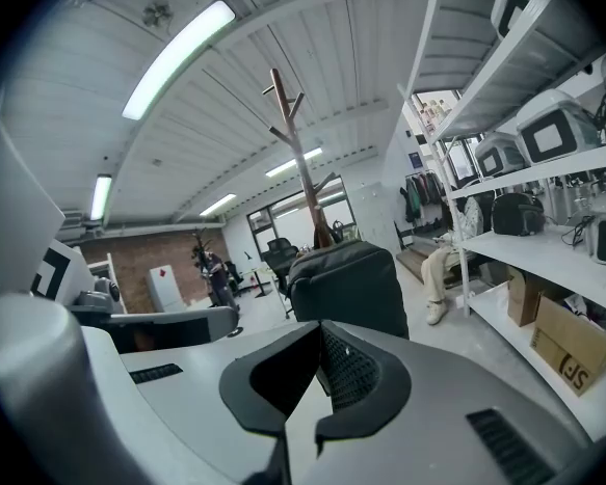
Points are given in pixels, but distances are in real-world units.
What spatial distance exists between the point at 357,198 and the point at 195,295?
5.158 m

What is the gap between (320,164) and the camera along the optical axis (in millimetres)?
4117

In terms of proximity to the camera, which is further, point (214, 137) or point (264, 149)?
point (264, 149)

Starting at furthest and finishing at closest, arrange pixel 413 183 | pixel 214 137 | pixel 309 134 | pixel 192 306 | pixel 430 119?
pixel 192 306 → pixel 413 183 → pixel 309 134 → pixel 214 137 → pixel 430 119

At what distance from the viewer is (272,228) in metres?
4.589

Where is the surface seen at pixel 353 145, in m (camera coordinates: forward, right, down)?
(3.431, 1.219, -2.424)

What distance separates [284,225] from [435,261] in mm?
4112

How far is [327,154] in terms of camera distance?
3598mm

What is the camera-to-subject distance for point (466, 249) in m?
0.775

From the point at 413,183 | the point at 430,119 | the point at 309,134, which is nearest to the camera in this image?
the point at 430,119

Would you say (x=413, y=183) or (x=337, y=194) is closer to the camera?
(x=413, y=183)

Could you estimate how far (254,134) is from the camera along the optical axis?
2.260m

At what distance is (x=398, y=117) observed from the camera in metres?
2.305

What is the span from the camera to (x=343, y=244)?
399mm

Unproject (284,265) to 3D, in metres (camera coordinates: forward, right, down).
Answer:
(2.041, -0.247, 0.299)

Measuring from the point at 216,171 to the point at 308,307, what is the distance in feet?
11.554

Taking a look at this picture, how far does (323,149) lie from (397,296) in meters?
3.769

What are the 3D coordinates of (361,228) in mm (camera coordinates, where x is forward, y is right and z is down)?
(3638, 1409, -335)

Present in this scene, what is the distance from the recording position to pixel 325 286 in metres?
0.319

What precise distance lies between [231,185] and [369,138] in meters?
3.550

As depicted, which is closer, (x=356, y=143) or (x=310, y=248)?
(x=310, y=248)

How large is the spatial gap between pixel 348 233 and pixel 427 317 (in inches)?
135.80

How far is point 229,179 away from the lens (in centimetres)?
306.3
